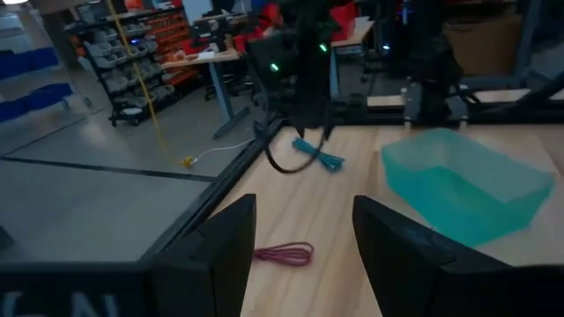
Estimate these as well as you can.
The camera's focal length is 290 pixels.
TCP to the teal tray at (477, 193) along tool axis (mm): 291
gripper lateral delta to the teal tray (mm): right 282
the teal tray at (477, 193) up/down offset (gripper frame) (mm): down 137
